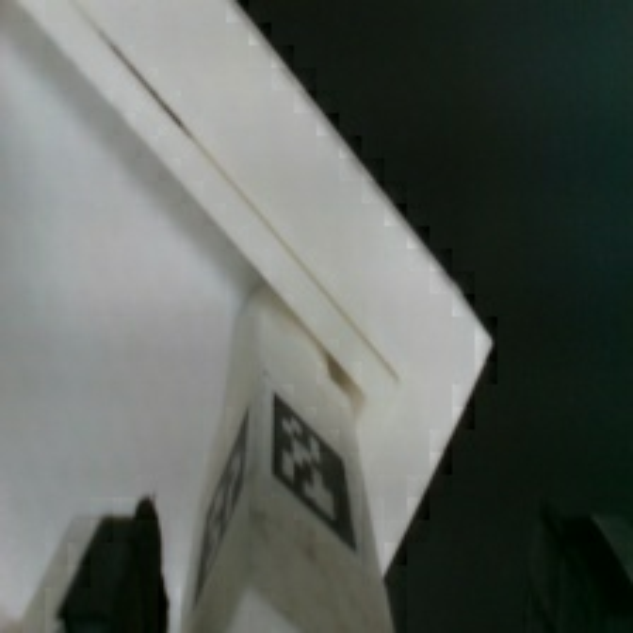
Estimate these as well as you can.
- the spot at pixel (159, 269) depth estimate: 148 mm.
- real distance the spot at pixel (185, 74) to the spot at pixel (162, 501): 93 mm.
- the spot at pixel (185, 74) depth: 113 mm.
